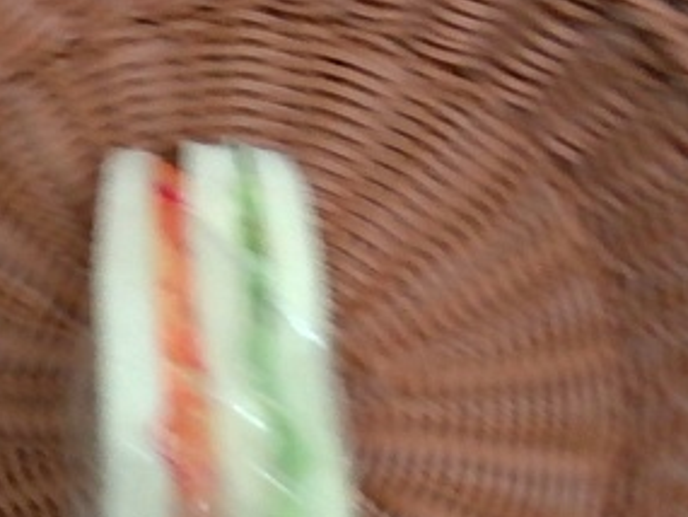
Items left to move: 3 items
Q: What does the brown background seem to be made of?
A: It seems to be made of woven wicker.
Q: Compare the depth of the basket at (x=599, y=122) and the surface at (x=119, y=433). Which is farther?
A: basket at (x=599, y=122)
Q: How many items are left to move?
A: There are 3 items left to move.
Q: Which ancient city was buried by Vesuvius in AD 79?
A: Pompeii
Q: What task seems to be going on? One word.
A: Picking
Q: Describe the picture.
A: A blurry view of a white-bread sandwich with orange-red and green fillings, in clear wrapping, against a brown woven surface.
